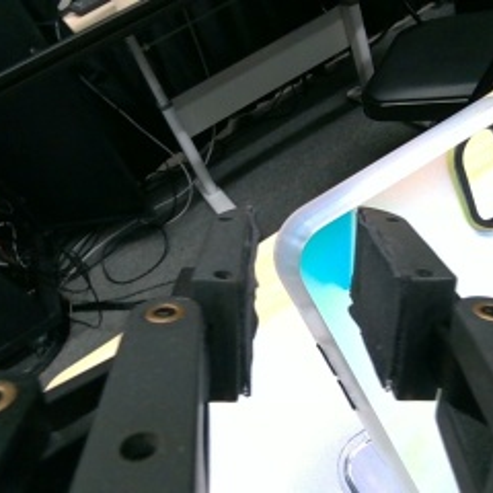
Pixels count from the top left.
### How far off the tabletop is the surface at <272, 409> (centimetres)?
0.0 cm.

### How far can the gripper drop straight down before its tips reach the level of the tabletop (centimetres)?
13.0 cm.

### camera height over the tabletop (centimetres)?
20.6 cm.

